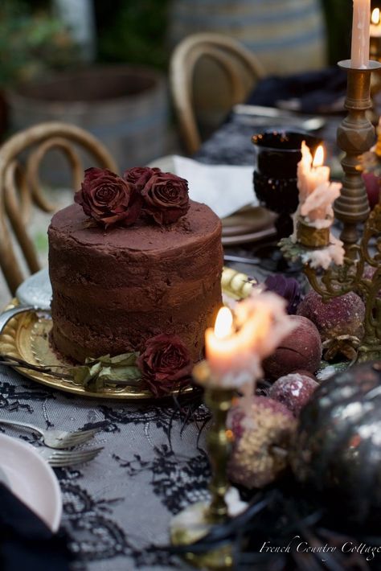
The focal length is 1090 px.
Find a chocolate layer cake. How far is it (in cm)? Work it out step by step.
Position in the image: (133, 281)
Opposite edges: (53, 296), (222, 264)
Apparent size = √((222 − 53)² + (296 − 264)²) = 172 px
True size ≈ 16.8 cm
Distance from the camera = focal length × true size / apparent size = 1090 × 16.8 / 172 = 106.5 cm
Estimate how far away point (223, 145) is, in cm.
170.7
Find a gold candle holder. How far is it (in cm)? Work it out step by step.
Position in the image: (312, 235)
Opposite edges: (297, 227), (329, 243)
Apparent size = √((329 − 297)² + (243 − 227)²) = 36 px
True size ≈ 3.3 cm
Distance from the camera = focal length × true size / apparent size = 1090 × 3.3 / 36 = 99.9 cm
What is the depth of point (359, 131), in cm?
110.9
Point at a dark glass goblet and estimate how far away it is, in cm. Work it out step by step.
Position in the image: (279, 183)
Opposite edges: (274, 270), (280, 129)
Apparent size = √((280 − 274)² + (270 − 129)²) = 141 px
True size ≈ 16.3 cm
Distance from the camera = focal length × true size / apparent size = 1090 × 16.3 / 141 = 126.0 cm
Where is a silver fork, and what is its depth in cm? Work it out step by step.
Position in the image: (68, 456)
Opposite edges: (40, 455), (102, 449)
Apparent size = √((102 − 40)² + (455 − 449)²) = 62 px
True size ≈ 5.6 cm
Distance from the camera = focal length × true size / apparent size = 1090 × 5.6 / 62 = 98.5 cm
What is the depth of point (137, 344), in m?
1.082
